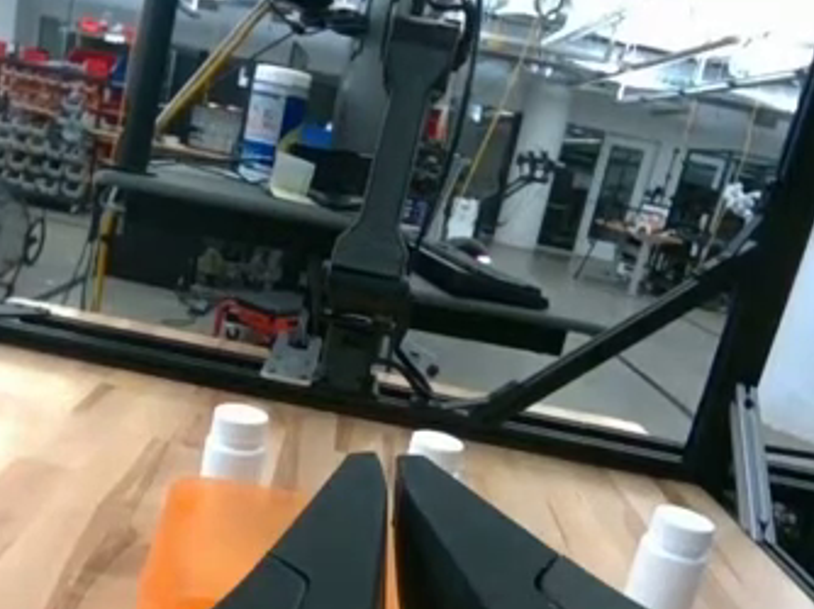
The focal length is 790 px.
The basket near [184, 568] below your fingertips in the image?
yes

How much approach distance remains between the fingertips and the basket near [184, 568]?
about 8.7 inches

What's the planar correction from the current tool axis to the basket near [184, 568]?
left: 3.0 inches, then down: 6.7 inches

